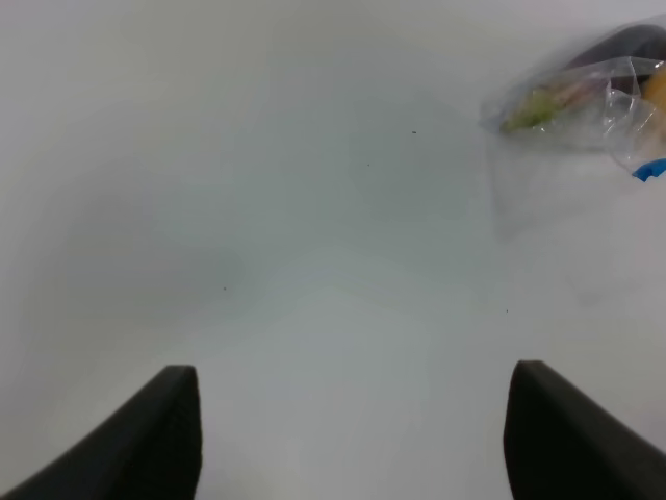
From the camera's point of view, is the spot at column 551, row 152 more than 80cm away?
No

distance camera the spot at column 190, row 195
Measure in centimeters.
45.2cm

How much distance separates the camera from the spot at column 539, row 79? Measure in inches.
21.2in

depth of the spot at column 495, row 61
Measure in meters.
0.550m

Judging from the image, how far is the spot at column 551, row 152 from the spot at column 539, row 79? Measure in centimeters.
8.0cm

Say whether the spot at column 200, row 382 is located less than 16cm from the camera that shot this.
Yes

